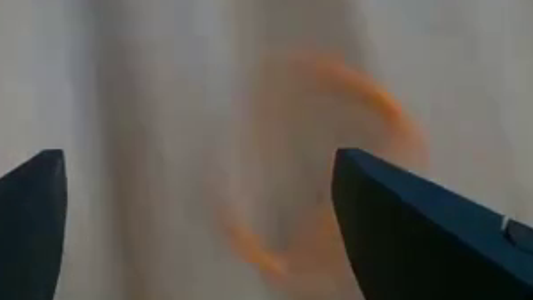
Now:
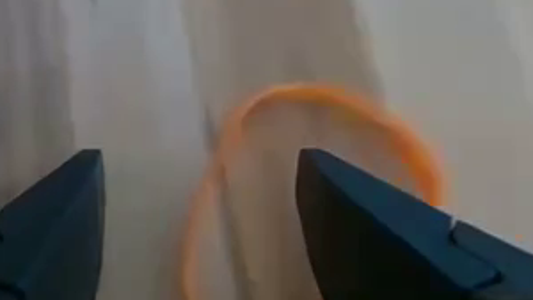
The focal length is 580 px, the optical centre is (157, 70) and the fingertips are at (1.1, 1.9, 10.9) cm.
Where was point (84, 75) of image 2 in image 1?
[146, 53]
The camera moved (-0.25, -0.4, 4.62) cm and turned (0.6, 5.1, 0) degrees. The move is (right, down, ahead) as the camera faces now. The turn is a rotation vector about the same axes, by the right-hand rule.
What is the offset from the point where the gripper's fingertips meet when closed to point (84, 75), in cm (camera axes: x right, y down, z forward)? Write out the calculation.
Match in image 1: (146, 53)
Lens distortion: small
With the camera's turn undone = (146, 53) rotated by (-0.6, -5.1, 0) degrees = (94, 59)
Shift in y = 59 - 75 = -16 px
Pixels from centre = 59 - 70 = -11 px
Depth = (focal length * move down - pixels from centre * move ahead) / shift = (580 * (-0.4) - (-11) * 4.62) / (-16) = (-232 - (-50.82)) / (-16) = -181.18 / (-16) = 11.3 cm
Right of the camera = (x - centre x) * depth / focal length = (84 - 157) * 11.3 / 580 = -1.4 cm
Down from the camera = (y - centre y) * depth / focal length = (75 - 70) * 11.3 / 580 = 0.1 cm
From the fingertips = (right, down, depth) - fingertips = (-1.4, 0.1, 11.3) - (1.1, 1.9, 10.9) = (-2.5, -1.8, 0.4) cm
Between the fingers? maybe
